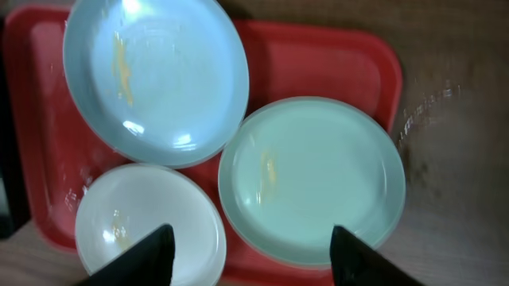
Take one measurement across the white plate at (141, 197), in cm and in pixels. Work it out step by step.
True span ≈ 17.9 cm
Edges: (77, 214), (224, 233)
Apparent span = √((224 - 77)² + (233 - 214)²) = 148 px
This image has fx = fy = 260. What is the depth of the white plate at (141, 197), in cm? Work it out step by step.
Depth = focal length · true span / apparent span = 260 · 17.9 / 148 = 31.4 cm
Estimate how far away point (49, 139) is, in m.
0.312
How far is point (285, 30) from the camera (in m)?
0.241
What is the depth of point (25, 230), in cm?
35.6
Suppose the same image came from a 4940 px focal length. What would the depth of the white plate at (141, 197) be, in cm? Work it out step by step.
Depth = focal length · true span / apparent span = 4940 · 17.9 / 148 = 597.5 cm
